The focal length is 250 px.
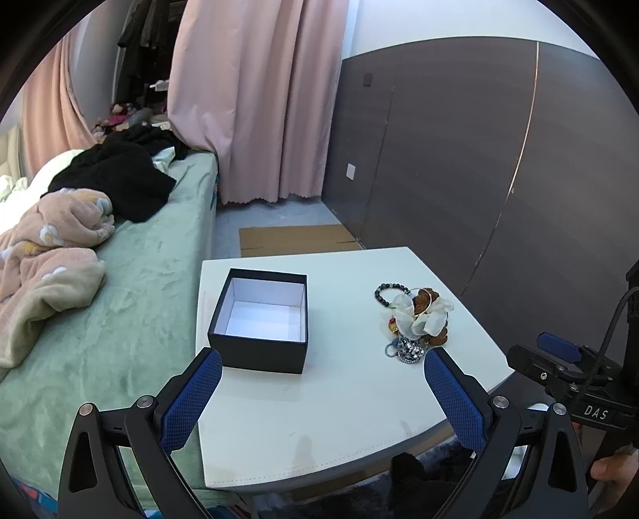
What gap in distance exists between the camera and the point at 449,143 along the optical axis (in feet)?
2.31

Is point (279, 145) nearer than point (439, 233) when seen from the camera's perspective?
No

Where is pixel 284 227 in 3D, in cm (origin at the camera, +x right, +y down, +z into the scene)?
(-23.0, -30.9, 148.0)

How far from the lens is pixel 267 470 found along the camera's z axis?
170 mm

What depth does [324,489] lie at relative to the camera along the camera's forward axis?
17.61 inches

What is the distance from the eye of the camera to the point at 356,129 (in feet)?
4.17

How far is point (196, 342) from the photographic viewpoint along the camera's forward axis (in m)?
0.27

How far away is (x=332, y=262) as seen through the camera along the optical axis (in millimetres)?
456

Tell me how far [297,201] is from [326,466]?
183.2 centimetres

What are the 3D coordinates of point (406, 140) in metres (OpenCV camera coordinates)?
(0.373, -0.601, 0.912)

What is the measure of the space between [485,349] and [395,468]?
17.12 inches

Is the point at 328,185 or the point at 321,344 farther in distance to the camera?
the point at 328,185

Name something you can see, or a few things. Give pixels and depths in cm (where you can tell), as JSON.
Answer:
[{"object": "open black box", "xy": [262, 319], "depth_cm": 32.1}, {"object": "pink blanket", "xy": [48, 248]}, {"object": "dark panelled wall", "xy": [479, 180], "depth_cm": 62.8}, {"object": "white table", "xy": [344, 407], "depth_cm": 23.8}, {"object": "green-covered bed", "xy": [132, 280], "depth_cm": 33.3}]

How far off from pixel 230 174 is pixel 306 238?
0.64m

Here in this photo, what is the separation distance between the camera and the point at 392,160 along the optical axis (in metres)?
1.03

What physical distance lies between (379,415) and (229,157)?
4.796 feet

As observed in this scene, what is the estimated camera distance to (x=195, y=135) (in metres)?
1.08

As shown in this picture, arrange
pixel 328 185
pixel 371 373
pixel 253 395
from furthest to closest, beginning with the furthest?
pixel 328 185
pixel 371 373
pixel 253 395
